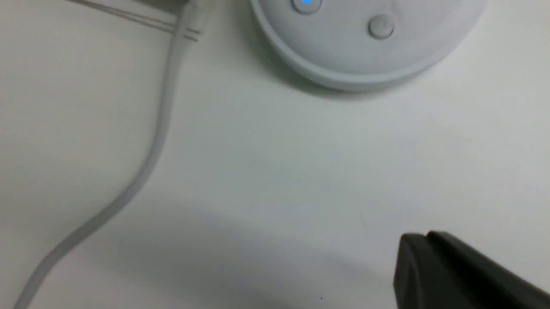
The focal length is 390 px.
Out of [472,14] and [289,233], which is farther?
[289,233]

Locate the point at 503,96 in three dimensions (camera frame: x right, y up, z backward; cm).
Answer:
(14.1, 3.8, -24.2)

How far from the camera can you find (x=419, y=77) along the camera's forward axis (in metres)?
0.245

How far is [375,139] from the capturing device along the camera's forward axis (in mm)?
247

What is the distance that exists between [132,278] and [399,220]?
17.6 cm

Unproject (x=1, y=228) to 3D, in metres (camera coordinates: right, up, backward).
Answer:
(-0.184, -0.047, -0.263)

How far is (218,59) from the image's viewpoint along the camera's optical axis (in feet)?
0.831

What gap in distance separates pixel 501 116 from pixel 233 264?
0.192 m

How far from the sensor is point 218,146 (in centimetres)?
25.3

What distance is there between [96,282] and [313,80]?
192 millimetres

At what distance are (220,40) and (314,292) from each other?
6.80 inches

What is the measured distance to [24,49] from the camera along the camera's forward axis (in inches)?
10.28

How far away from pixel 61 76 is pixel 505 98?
28.5 centimetres

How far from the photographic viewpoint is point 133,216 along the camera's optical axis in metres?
0.257

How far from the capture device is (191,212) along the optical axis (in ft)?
0.834

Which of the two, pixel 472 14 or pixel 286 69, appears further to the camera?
pixel 286 69

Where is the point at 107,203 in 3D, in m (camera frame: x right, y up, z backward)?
(-0.111, -0.030, -0.258)

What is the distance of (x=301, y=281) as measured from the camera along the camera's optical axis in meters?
0.248

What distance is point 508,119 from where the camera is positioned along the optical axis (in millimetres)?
242

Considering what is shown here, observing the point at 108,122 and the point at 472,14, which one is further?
the point at 108,122

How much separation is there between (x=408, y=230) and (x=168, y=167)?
15.9cm
